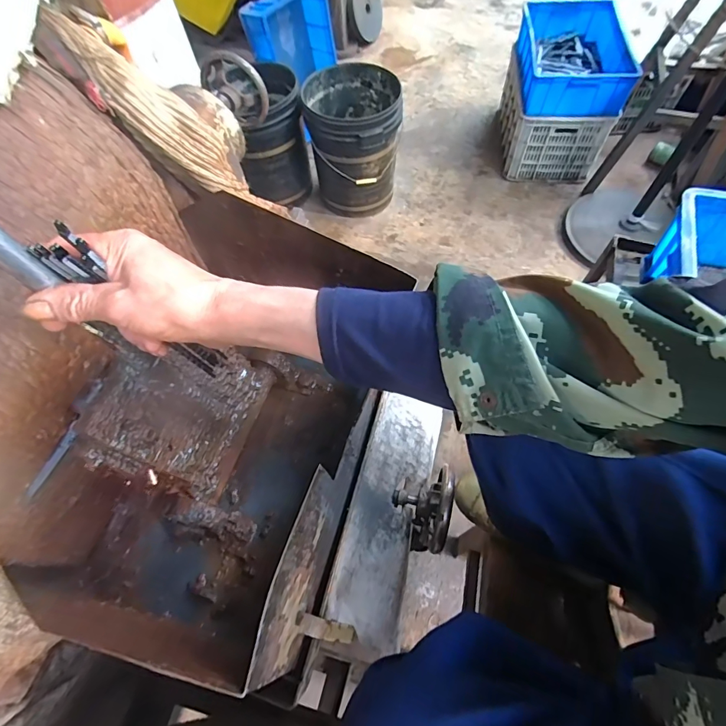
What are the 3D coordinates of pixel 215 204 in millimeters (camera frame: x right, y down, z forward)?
(-168, -180, 464)

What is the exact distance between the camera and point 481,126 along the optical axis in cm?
207.4

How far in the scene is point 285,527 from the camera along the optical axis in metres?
0.47

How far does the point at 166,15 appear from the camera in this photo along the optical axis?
4.774ft

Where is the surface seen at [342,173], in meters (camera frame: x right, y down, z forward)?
(-0.082, -0.737, 1.589)

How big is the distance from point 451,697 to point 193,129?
0.56m

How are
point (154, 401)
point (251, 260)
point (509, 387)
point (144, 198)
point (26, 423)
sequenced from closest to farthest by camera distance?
point (509, 387)
point (26, 423)
point (154, 401)
point (144, 198)
point (251, 260)

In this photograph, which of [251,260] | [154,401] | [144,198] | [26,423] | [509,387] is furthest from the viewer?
[251,260]

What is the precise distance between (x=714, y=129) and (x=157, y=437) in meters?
2.00

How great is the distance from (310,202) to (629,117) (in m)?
1.53

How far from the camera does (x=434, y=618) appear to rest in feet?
3.51

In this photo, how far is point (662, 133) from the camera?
5.815ft

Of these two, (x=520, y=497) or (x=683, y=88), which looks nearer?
(x=520, y=497)

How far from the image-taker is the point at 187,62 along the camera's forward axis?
62.28 inches

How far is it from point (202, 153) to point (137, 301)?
0.28m

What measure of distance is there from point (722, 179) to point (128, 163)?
235.1 centimetres

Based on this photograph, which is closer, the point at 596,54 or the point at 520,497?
the point at 520,497

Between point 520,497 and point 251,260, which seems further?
point 251,260

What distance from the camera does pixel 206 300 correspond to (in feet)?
0.88

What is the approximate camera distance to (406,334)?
0.863ft

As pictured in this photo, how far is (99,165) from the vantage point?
399 millimetres

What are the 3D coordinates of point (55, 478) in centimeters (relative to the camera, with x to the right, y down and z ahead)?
(-30.5, 11.5, 40.5)

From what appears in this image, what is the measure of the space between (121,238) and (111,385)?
14.9cm
